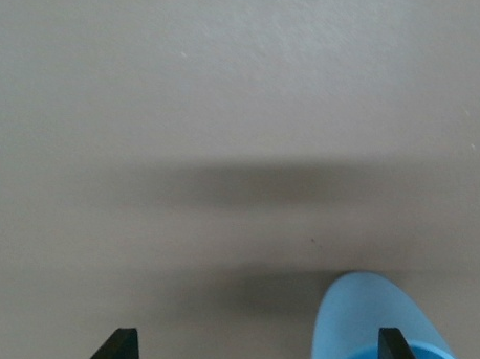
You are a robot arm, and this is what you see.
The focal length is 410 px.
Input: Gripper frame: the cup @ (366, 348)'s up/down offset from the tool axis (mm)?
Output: That's 13 mm down, gripper frame.
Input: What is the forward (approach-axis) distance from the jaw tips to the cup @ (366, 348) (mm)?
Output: 16 mm in the pointing direction.
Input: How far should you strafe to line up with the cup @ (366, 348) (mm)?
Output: I'd say 47 mm to the right.
